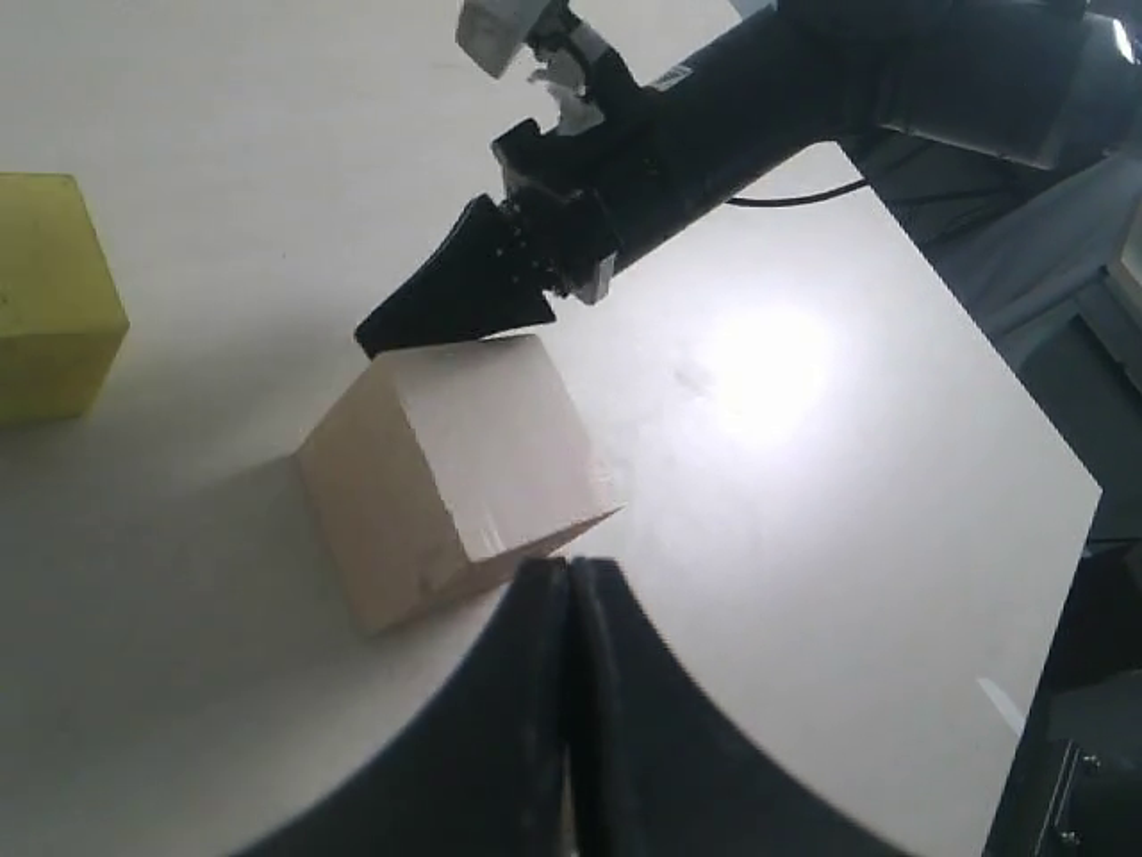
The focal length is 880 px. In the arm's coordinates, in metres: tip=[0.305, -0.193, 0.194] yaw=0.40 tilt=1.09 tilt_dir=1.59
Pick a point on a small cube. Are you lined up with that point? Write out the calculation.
Small cube: at (450, 472)
Spot straight below the gripper: (152, 834)
Error right in the image: about 0.049 m
Error up in the image: about 0.102 m
Image right, in the arm's axes = (cos(yaw), sin(yaw)) = (cos(0.40), sin(0.40)) = (0.921, 0.389)
Image up, in the arm's axes = (-sin(yaw), cos(yaw)) = (-0.389, 0.921)
Move = error right * image right + error up * image up = 0.049 * (0.921, 0.389) + 0.102 * (-0.389, 0.921) = (0.005, 0.113) m
New position = tip + move = (0.305, -0.193) + (0.005, 0.113) = (0.310, -0.080) m
Distance to move = sqrt(0.005^2 + 0.113^2) = 0.113 m
Lined up (within 0.02 m)? 0.113 >= 0.02, so no
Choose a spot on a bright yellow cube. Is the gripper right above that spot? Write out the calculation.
Bright yellow cube: at (61, 307)
Spot straight below the gripper: (152, 834)
Error right in the image: about -0.073 m
Error up in the image: about 0.132 m
Image right, in the arm's axes = (cos(yaw), sin(yaw)) = (cos(0.40), sin(0.40)) = (0.921, 0.389)
Image up, in the arm's axes = (-sin(yaw), cos(yaw)) = (-0.389, 0.921)
Move = error right * image right + error up * image up = -0.073 * (0.921, 0.389) + 0.132 * (-0.389, 0.921) = (-0.119, 0.093) m
New position = tip + move = (0.305, -0.193) + (-0.119, 0.093) = (0.186, -0.100) m
Distance to move = sqrt((-0.119)^2 + 0.093^2) = 0.151 m
Lined up (within 0.02 m)? 0.151 >= 0.02, so no
